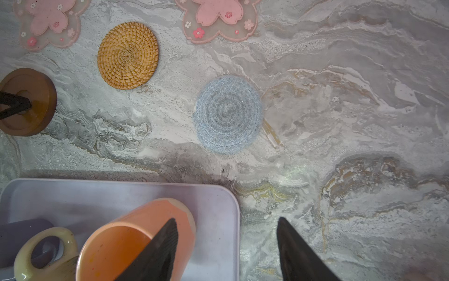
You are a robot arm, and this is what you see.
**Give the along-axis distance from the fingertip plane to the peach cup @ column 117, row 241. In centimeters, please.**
4.9

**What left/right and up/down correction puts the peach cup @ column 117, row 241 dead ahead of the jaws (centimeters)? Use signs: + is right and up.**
(-12.5, -9.3)

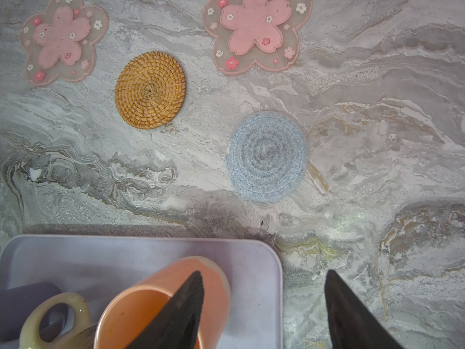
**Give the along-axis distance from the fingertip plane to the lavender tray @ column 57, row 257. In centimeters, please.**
12.5

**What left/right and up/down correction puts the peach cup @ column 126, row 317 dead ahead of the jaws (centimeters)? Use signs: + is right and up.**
(-12.3, -10.2)

